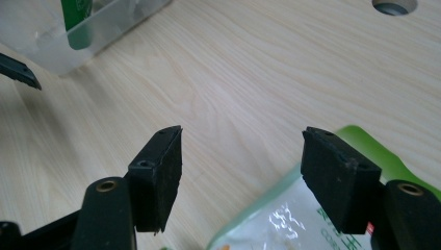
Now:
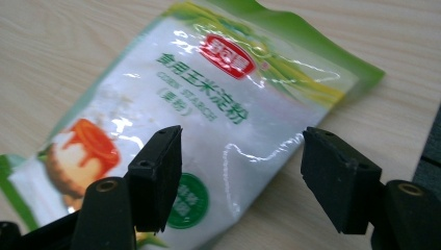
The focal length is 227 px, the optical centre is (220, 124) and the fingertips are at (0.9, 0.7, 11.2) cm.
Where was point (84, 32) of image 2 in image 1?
[227, 127]
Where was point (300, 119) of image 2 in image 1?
out of view
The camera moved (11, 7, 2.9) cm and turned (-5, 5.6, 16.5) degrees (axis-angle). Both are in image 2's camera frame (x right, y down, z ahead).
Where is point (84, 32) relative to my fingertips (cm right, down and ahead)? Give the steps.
In image 1: (227, 127)
Lens distortion: small
Without the rotation = (227, 127) rotated by (5, -5.6, -16.5) degrees = (203, 108)
Disparity in x = 203 − 84 = 119 px
Pixels from centre = 203 − 220 = -17 px
Depth = (focal length × move right − pixels from centre × move ahead) ÷ disparity = (227 × 11 − (-17) × 2.9) ÷ 119 = (2497 − (-49.3)) ÷ 119 = 2546.3 ÷ 119 = 21.4 cm
Right of the camera = (x − centre x) × depth ÷ focal length = (84 − 220) × 21.4 ÷ 227 = -12.8 cm
Down from the camera = (y − centre y) × depth ÷ focal length = (32 − 124) × 21.4 ÷ 227 = -8.7 cm
From the fingertips = (right, down, depth) − fingertips = (-12.8, -8.7, 21.4) − (0.9, 0.7, 11.2) = (-13.7, -9.4, 10.2) cm
Between the fingers? no
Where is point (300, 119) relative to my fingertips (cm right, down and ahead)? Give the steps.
In image 1: out of view, so can't triangulate
Estimated depth ≈ 13.1 cm
Right of the camera = (x − centre x) × depth ÷ focal length = (300 − 220) × 13.1 ÷ 227 = 4.6 cm
Down from the camera = (y − centre y) × depth ÷ focal length = (119 − 124) × 13.1 ÷ 227 = -0.3 cm
From the fingertips = (right, down, depth) − fingertips = (4.6, -0.3, 13.1) − (0.9, 0.7, 11.2) = (3.7, -1.0, 1.9) cm
Between the fingers? no
